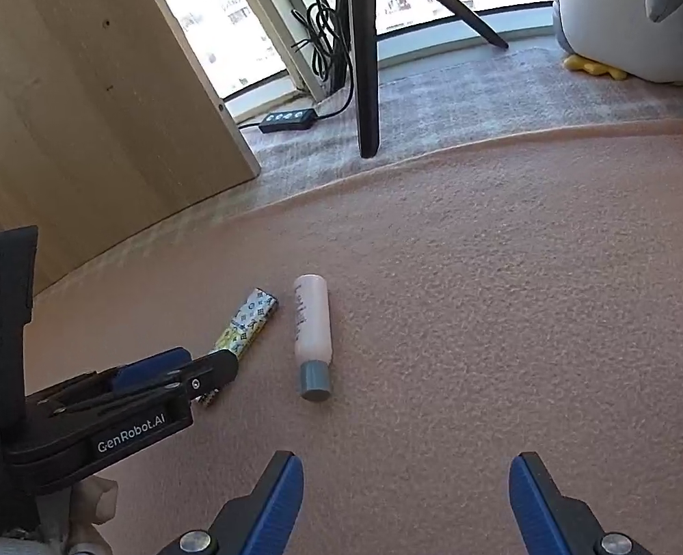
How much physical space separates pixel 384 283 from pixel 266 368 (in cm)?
8.6

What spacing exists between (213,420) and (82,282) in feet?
1.109

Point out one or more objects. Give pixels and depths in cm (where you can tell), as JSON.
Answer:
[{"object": "tripod", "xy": [365, 48], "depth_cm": 28.6}, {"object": "wooden board", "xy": [61, 102]}]

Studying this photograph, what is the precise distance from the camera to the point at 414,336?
0.213 metres

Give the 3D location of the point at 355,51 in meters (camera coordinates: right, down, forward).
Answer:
(0.004, -0.172, 0.288)

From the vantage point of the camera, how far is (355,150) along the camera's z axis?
0.338 metres

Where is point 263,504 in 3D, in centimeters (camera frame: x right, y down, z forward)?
(-1.9, 5.0, 8.4)

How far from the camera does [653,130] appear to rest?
0.734ft

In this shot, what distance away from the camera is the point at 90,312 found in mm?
402

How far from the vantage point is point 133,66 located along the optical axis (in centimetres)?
30.5

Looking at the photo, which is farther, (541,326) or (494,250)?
(494,250)

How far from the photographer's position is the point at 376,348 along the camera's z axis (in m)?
0.220

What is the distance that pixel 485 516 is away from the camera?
0.148 m

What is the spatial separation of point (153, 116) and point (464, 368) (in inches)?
13.28

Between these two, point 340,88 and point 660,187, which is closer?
point 660,187

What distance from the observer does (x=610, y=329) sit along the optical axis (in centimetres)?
16.9

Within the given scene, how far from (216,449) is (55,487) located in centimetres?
12.2
